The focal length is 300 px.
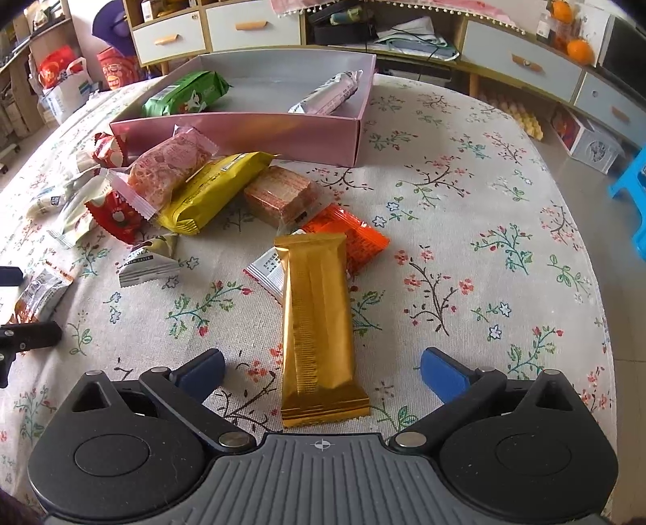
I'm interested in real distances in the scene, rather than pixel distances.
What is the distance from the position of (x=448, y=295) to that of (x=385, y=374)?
62 millimetres

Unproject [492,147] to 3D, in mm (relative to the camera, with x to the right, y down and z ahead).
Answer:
(177, -139, 259)

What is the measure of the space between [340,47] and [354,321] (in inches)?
41.11

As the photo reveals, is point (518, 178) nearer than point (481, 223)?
No

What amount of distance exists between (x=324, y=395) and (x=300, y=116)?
0.186 m

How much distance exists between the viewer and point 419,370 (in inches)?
5.70

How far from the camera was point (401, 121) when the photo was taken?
27.6 centimetres

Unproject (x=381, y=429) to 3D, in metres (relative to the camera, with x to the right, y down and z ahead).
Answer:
(0.027, 0.072, 0.129)

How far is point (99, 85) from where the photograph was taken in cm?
106.4

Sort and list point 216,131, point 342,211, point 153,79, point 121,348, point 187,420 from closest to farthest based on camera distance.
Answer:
point 187,420 → point 121,348 → point 342,211 → point 216,131 → point 153,79

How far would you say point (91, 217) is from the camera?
191 mm

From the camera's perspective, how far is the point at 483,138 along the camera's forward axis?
0.878 ft

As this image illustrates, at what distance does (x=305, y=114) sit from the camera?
198 mm

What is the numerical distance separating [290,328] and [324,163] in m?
0.151

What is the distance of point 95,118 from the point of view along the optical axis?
0.336m

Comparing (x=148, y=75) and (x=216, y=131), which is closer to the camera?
(x=216, y=131)

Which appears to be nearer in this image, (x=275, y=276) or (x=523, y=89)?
(x=275, y=276)

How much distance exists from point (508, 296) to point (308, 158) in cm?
18.2

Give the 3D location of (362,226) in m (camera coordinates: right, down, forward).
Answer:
(0.024, -0.033, 0.184)

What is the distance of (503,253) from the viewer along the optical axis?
0.184m

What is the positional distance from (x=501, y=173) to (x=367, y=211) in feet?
0.491

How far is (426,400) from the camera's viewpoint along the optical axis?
0.136 m

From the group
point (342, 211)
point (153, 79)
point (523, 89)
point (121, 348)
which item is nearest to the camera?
point (121, 348)
